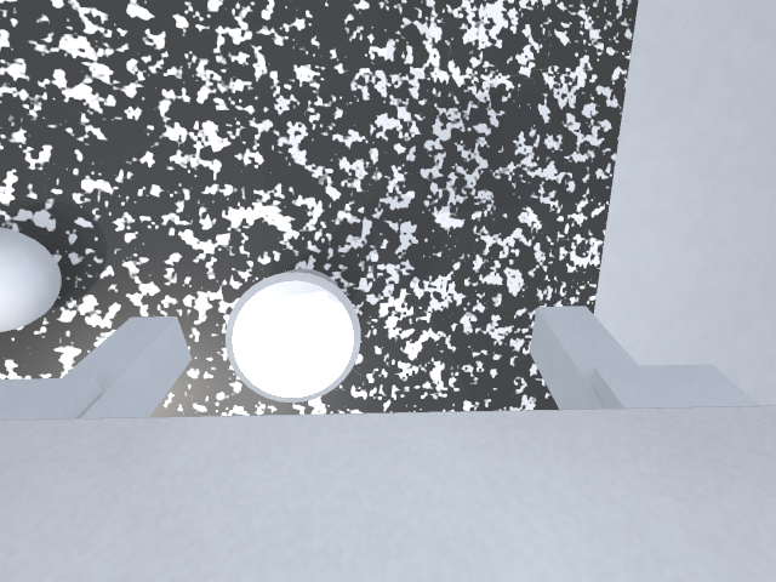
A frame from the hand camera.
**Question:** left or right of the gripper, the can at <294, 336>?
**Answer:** Left.

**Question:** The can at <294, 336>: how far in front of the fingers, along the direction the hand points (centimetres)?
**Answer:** Approximately 6.1cm.

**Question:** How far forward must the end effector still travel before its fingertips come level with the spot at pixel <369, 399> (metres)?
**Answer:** Approximately 0.147m.

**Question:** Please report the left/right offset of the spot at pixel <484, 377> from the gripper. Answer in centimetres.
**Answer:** Right: 9.4cm.

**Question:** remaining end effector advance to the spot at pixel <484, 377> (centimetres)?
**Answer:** Approximately 17.0cm.

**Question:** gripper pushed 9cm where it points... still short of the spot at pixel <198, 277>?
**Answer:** Yes.

